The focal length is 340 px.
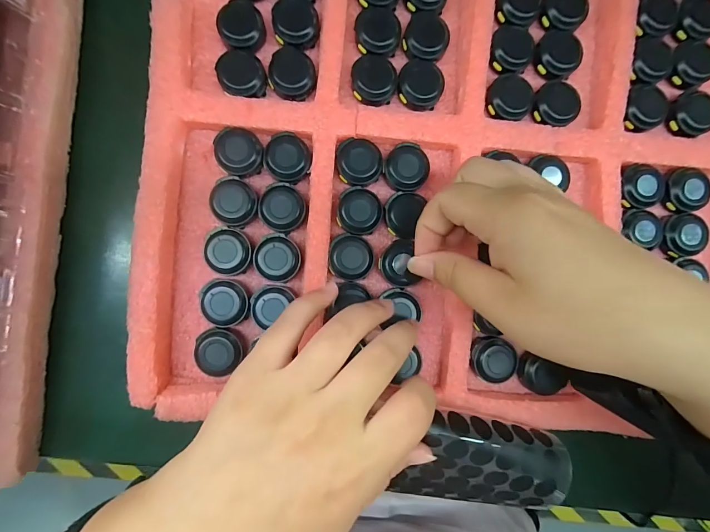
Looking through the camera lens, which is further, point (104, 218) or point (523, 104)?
point (104, 218)

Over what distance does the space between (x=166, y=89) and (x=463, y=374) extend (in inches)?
10.08

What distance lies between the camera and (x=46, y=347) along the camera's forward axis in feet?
0.73

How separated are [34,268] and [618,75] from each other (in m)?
0.40

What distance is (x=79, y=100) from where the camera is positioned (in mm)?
229

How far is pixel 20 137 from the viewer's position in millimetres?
204

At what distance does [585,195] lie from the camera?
0.775ft

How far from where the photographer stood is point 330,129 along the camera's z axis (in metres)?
0.22

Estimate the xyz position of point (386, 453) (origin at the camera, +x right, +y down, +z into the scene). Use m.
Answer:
(0.013, 0.079, 0.142)

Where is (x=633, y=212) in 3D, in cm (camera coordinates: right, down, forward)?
(18.8, -3.6, 23.0)

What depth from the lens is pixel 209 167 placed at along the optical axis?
226mm

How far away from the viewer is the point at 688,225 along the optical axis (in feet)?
0.75

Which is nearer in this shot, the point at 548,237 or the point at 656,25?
the point at 548,237

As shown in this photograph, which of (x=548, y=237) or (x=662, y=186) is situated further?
(x=662, y=186)

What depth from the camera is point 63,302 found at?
23.0 cm

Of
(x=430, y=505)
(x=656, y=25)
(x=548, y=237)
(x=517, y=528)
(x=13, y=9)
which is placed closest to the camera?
(x=548, y=237)

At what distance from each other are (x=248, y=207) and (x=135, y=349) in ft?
0.36

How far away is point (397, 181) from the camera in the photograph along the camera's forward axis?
8.76 inches

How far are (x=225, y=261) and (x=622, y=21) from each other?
304 millimetres

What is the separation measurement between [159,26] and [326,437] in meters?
0.25

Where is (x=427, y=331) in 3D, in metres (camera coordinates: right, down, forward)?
(0.049, 0.044, 0.231)

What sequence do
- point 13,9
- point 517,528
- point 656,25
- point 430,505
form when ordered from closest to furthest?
point 13,9 < point 656,25 < point 430,505 < point 517,528

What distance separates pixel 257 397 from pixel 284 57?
0.20 meters
